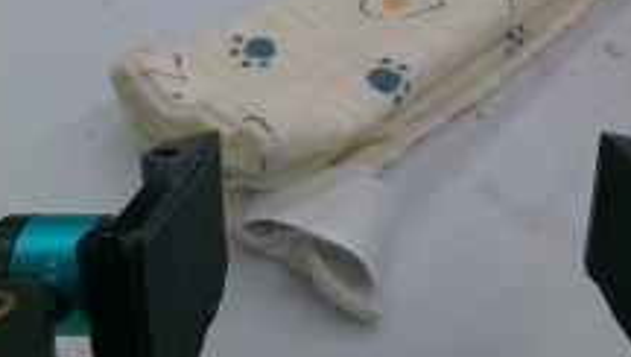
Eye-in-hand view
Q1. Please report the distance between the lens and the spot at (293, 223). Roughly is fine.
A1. 166 mm, roughly.

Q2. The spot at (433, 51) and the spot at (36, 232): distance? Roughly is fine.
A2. It comes to 146 mm.

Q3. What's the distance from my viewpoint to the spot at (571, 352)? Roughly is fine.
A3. Approximately 173 mm.

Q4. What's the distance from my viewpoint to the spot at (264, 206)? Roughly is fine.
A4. I'd say 170 mm.

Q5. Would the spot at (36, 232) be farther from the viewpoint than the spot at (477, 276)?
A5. Nope

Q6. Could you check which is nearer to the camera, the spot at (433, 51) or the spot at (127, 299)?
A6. The spot at (127, 299), by the look of it.

